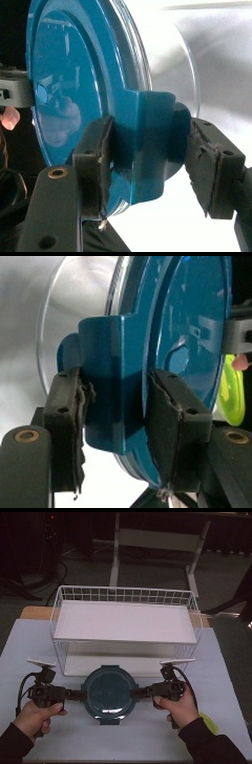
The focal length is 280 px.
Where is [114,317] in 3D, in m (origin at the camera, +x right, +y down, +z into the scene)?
(-0.004, -0.020, 0.087)

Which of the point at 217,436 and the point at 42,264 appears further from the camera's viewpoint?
the point at 42,264

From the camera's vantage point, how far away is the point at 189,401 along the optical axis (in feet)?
0.269

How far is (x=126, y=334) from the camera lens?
0.293ft

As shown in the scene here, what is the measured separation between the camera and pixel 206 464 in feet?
0.247

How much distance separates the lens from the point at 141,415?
10.5cm

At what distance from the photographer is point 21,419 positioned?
19.1 centimetres

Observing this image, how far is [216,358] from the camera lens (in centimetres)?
20.0

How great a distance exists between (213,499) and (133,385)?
0.042 meters

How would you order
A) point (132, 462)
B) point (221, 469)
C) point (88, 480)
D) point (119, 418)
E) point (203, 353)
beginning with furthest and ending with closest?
point (88, 480), point (203, 353), point (132, 462), point (119, 418), point (221, 469)

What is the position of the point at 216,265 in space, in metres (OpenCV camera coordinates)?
(0.051, -0.067, 0.170)

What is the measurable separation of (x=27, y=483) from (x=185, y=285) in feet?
0.367

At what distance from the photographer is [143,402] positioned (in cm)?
10.5

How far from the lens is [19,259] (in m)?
0.210

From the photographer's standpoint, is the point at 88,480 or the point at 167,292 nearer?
the point at 167,292

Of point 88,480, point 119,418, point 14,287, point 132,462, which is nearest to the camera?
point 119,418

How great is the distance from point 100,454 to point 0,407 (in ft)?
0.349

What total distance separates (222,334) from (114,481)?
0.523ft

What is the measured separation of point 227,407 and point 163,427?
0.314 m

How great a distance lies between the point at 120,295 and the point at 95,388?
33 millimetres

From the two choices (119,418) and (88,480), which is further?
(88,480)

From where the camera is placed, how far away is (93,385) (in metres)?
0.096

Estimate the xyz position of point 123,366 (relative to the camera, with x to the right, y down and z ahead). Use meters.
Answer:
(-0.001, -0.005, 0.091)
